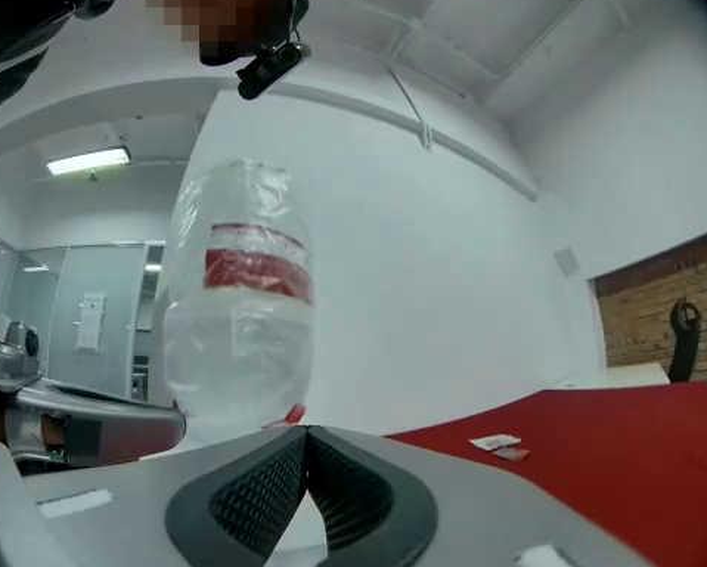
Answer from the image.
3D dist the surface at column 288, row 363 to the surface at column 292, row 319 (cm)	6.0
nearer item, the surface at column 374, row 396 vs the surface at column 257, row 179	surface at column 257, row 179
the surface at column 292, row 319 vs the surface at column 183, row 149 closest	surface at column 292, row 319
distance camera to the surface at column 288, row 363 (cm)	27.3
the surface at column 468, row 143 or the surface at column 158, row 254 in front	surface at column 468, row 143
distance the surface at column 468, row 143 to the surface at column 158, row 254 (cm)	295.0
